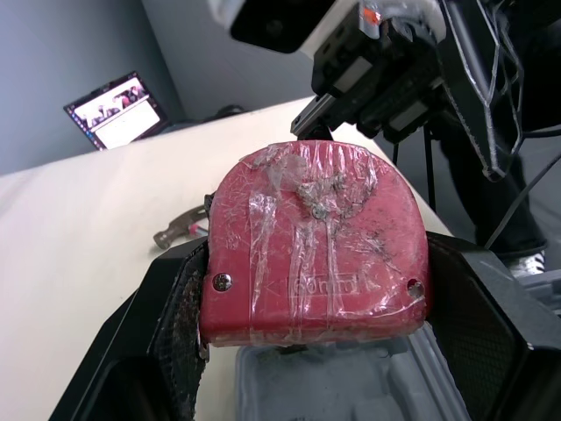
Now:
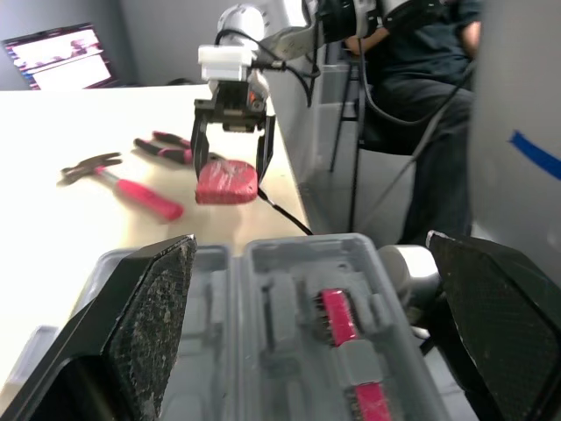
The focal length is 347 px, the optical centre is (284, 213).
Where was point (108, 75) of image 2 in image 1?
[158, 119]
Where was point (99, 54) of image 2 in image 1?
[146, 100]
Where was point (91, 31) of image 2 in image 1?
[136, 79]
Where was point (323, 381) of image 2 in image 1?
out of view
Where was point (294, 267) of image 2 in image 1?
hidden
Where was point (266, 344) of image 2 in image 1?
out of view
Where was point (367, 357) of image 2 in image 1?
out of view
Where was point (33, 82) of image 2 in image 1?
[96, 139]
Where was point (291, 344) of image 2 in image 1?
out of view
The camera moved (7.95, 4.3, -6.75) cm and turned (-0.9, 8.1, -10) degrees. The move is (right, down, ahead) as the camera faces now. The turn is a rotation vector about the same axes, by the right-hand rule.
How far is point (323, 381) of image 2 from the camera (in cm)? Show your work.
Match in image 1: out of view, so can't triangulate
Depth by eye ≈ 22.2 cm
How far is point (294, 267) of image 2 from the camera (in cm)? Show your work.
Match in image 1: hidden, so can't triangulate
Depth by eye ≈ 29.7 cm
